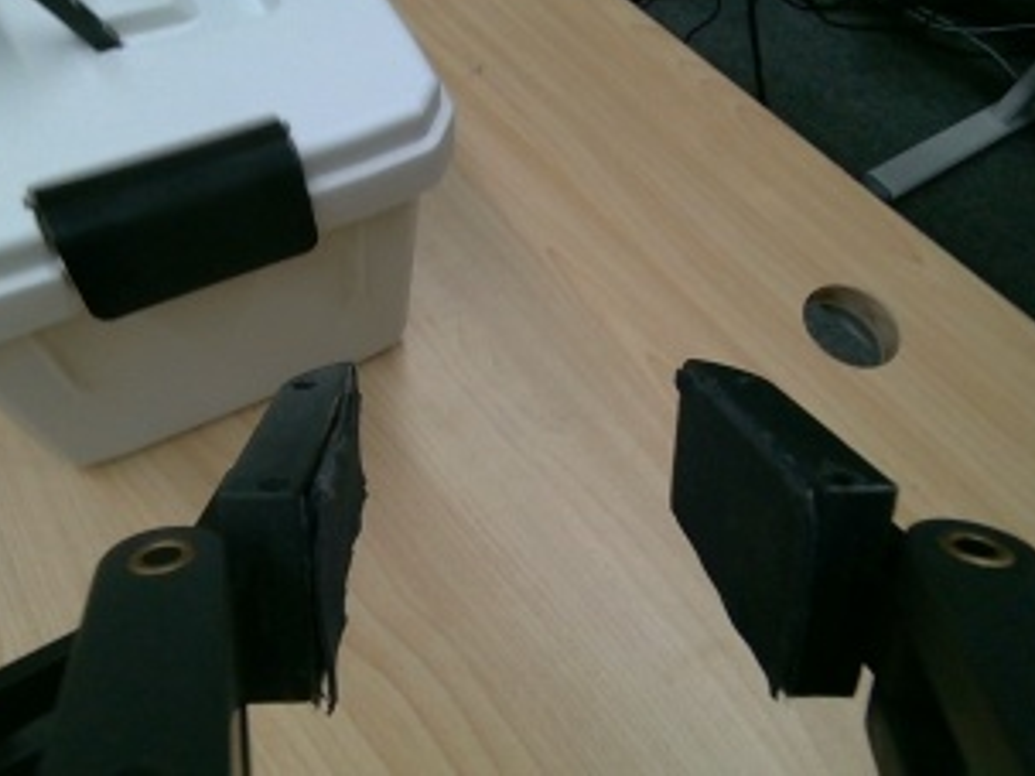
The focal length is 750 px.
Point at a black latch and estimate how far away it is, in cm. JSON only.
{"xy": [169, 223], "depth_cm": 19.4}
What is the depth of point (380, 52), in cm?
22.8
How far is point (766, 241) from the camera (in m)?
0.39
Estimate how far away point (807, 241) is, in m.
0.39
